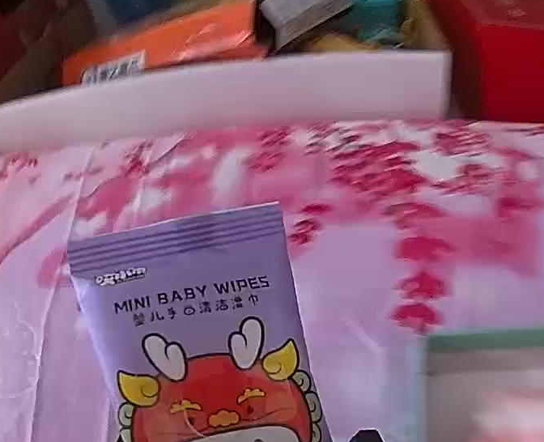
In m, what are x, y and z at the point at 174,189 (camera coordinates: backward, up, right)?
(-0.312, 0.020, -0.061)

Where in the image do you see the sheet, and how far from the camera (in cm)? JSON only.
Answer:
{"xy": [397, 240], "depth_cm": 26.0}

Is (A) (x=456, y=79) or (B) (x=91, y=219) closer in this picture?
(B) (x=91, y=219)

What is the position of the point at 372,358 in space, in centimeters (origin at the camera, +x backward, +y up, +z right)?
(-21.2, -6.0, 4.5)

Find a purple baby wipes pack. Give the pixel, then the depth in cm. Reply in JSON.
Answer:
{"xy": [215, 385], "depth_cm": 10.3}

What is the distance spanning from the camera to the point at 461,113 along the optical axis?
0.434m

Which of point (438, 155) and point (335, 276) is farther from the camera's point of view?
point (438, 155)

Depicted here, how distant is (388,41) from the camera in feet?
1.525

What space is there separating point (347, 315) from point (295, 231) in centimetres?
6.3

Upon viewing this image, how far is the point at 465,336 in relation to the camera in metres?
0.184

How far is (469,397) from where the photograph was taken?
0.588ft

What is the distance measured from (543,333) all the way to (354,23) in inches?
15.44

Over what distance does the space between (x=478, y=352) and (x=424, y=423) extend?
4.6 cm

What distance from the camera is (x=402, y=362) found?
8.23 inches

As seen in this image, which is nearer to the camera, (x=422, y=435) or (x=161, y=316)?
(x=161, y=316)

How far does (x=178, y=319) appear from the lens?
0.355ft

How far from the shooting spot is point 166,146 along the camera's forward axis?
1.163ft

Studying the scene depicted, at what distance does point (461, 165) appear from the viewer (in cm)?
29.8

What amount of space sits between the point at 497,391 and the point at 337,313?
83mm
